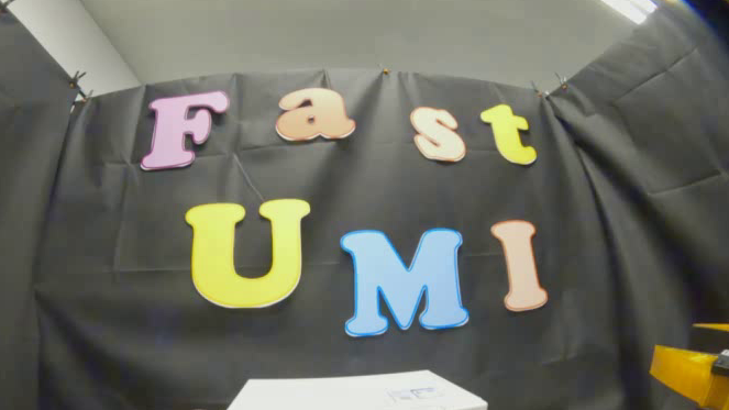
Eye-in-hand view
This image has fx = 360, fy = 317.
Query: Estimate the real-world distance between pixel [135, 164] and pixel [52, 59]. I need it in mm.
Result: 672 mm
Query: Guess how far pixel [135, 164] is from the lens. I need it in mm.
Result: 970 mm
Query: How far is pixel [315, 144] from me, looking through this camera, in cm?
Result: 110.4 cm
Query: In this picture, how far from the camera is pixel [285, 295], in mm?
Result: 869 mm
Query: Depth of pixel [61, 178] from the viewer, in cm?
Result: 84.2 cm
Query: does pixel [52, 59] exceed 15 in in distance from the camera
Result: yes
